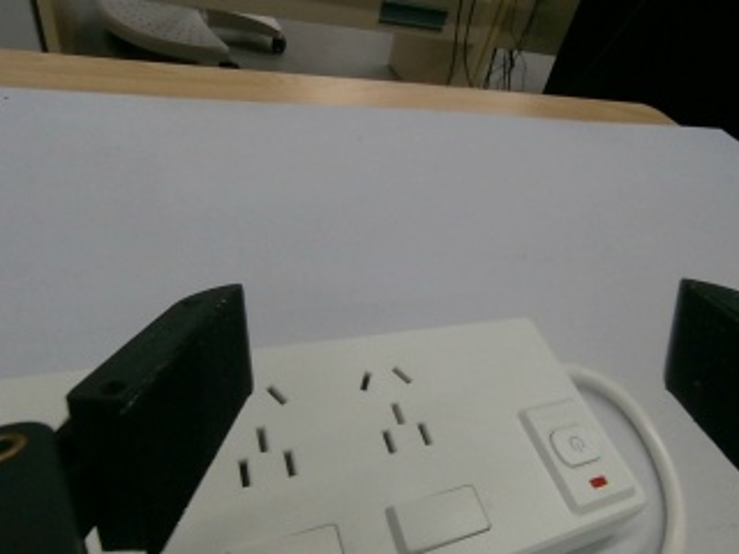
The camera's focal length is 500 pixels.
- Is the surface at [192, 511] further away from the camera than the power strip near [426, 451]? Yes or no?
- no
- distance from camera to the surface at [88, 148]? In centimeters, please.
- Close to 27.2 centimeters.
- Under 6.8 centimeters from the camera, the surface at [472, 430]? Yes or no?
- no
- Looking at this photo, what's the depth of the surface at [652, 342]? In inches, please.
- The surface at [652, 342] sits about 10.1 inches away.
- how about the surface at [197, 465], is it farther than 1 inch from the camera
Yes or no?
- yes
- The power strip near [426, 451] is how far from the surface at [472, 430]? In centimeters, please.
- 1.9 centimeters or so.
